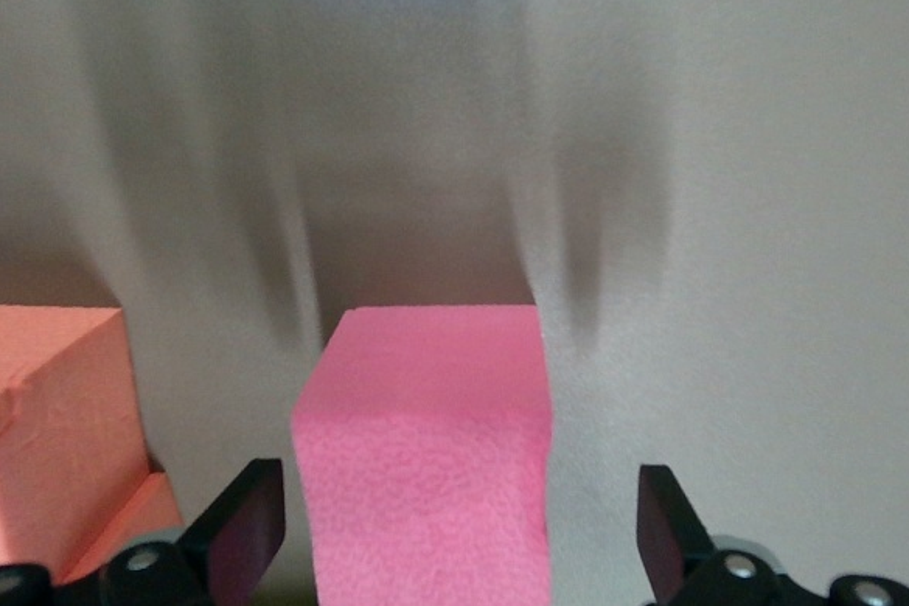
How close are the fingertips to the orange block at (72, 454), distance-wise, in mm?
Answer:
109
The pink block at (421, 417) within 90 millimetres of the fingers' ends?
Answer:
Yes.
